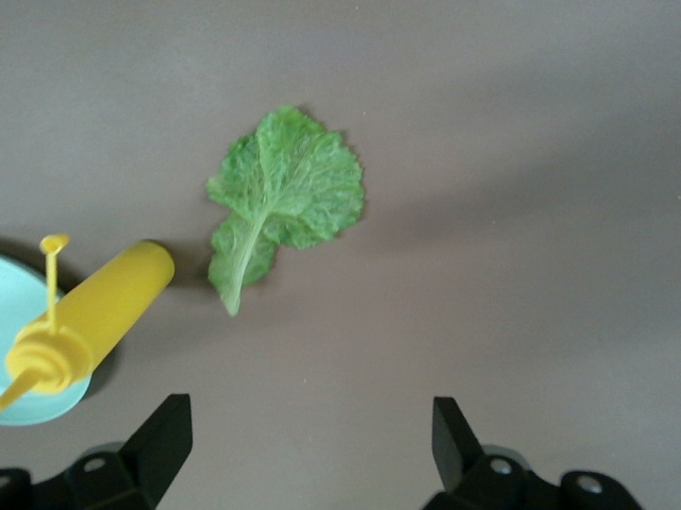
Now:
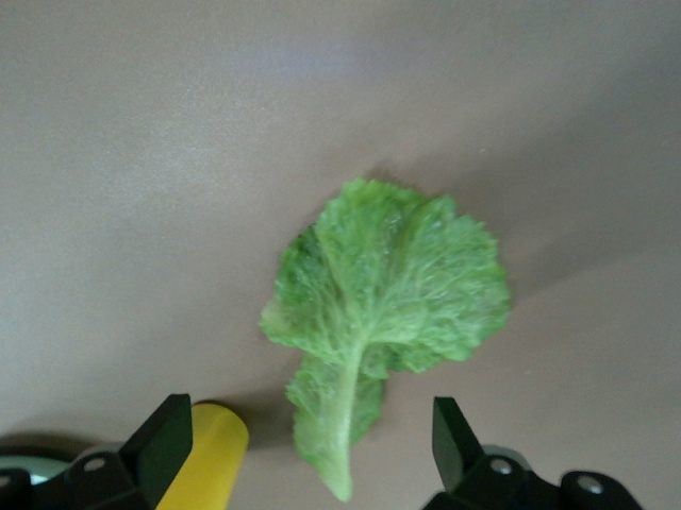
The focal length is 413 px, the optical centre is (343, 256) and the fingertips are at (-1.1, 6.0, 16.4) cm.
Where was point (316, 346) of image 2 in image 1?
[238, 206]
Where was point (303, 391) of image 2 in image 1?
[223, 237]
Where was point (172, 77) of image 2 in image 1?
[191, 12]
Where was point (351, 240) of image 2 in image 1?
[276, 140]
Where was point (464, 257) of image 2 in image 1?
[341, 174]
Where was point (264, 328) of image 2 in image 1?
[208, 188]
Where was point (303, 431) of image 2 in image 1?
[216, 265]
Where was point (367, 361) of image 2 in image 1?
[268, 227]
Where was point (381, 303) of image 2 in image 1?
[285, 188]
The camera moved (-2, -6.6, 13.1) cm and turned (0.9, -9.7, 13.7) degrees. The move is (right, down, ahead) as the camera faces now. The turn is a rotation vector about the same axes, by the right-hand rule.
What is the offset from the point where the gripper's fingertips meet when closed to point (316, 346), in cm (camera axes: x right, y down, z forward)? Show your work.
In image 1: (238, 206)
Lens distortion: small
Corrected for the turn = (238, 206) rotated by (-0.9, 9.7, -13.7) degrees = (302, 231)
Shift in y = 231 - 346 = -115 px
Pixels from centre = 231 - 256 = -25 px
Depth = (focal length * move down - pixels from centre * move ahead) / shift = (413 * (-6.6) - (-25) * 13.1) / (-115) = (-2725.8 - (-327.5)) / (-115) = -2398.3 / (-115) = 20.9 cm
Right of the camera = (x - centre x) * depth / focal length = (316 - 343) * 20.9 / 413 = -1.4 cm
Down from the camera = (y - centre y) * depth / focal length = (346 - 256) * 20.9 / 413 = 4.6 cm
Offset = (right, down, depth) - fingertips = (-1.4, 4.6, 20.9) - (-1.1, 6.0, 16.4) = (-0.3, -1.4, 4.5) cm
Between the fingers? no
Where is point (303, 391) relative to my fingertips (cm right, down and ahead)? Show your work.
In image 1: (223, 237)
Lens distortion: small
Corrected for the turn = (223, 237) rotated by (-0.9, 9.7, -13.7) degrees = (295, 264)
Shift in y = 264 - 391 = -127 px
Pixels from centre = 264 - 256 = 8 px
Depth = (focal length * move down - pixels from centre * move ahead) / shift = (413 * (-6.6) - 8 * 13.1) / (-127) = (-2725.8 - 104.8) / (-127) = -2830.6 / (-127) = 22.3 cm
Right of the camera = (x - centre x) * depth / focal length = (303 - 343) * 22.3 / 413 = -2.2 cm
Down from the camera = (y - centre y) * depth / focal length = (391 - 256) * 22.3 / 413 = 7.3 cm
Offset = (right, down, depth) - fingertips = (-2.2, 7.3, 22.3) - (-1.1, 6.0, 16.4) = (-1.1, 1.3, 5.9) cm
Between the fingers? no
